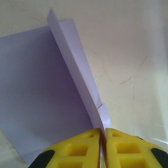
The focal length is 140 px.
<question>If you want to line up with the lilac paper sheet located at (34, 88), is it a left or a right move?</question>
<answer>Left</answer>
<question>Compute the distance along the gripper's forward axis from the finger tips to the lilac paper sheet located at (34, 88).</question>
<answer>3.4 cm</answer>
